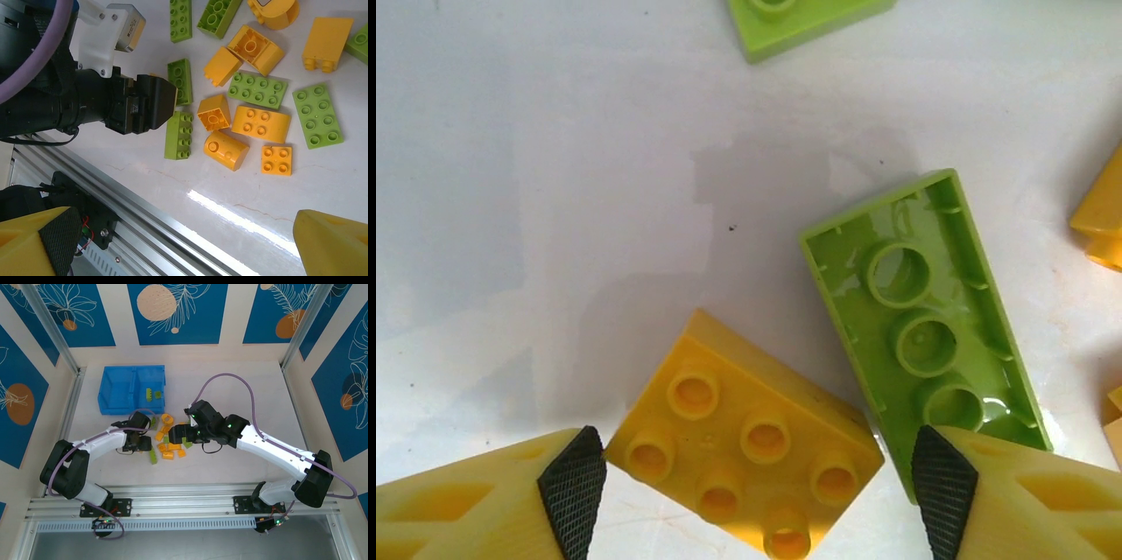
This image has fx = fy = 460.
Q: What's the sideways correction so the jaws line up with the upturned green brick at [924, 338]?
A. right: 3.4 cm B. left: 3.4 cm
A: A. right: 3.4 cm
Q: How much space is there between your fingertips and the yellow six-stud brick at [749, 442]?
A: 0.8 cm
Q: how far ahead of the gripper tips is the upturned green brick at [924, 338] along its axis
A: 1.0 cm
